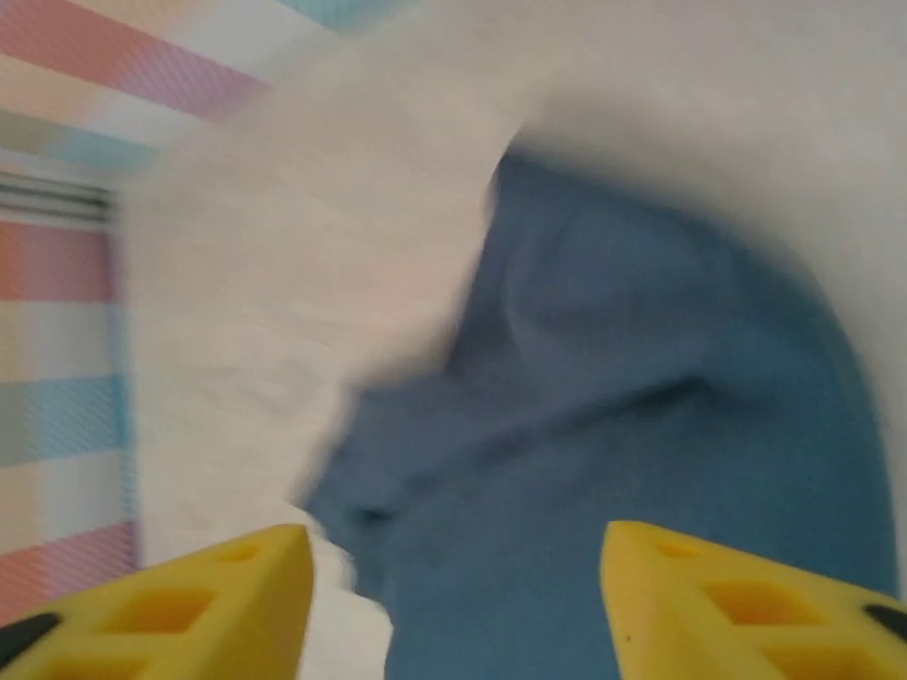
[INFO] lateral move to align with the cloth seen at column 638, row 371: 7.9 cm to the right
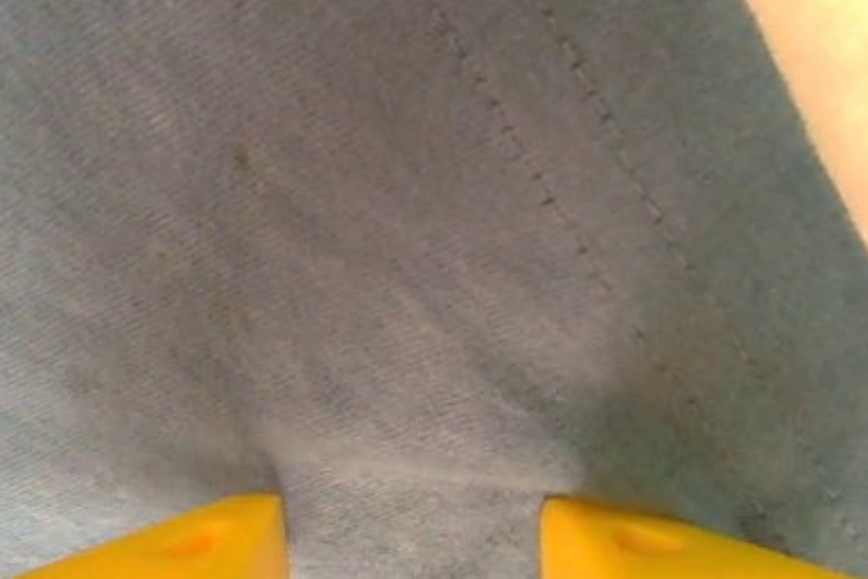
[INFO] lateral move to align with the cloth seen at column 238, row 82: 1.5 cm to the left
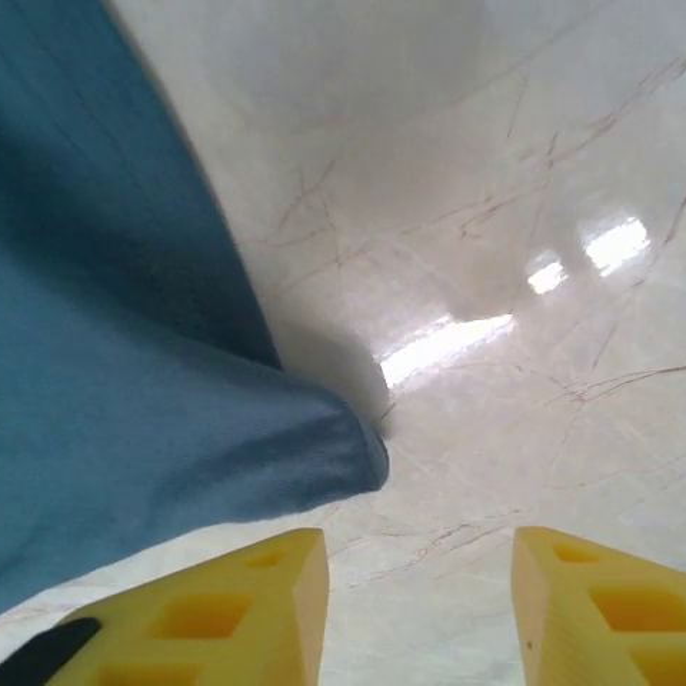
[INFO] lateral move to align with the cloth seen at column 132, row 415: 6.7 cm to the left
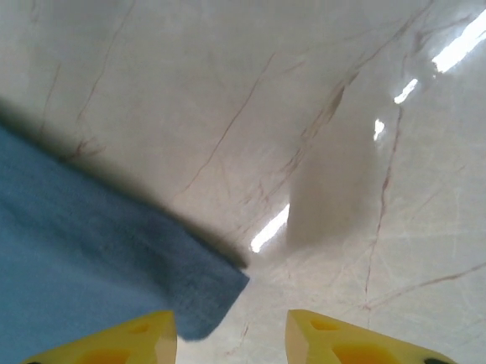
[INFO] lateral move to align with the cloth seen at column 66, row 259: 5.3 cm to the left
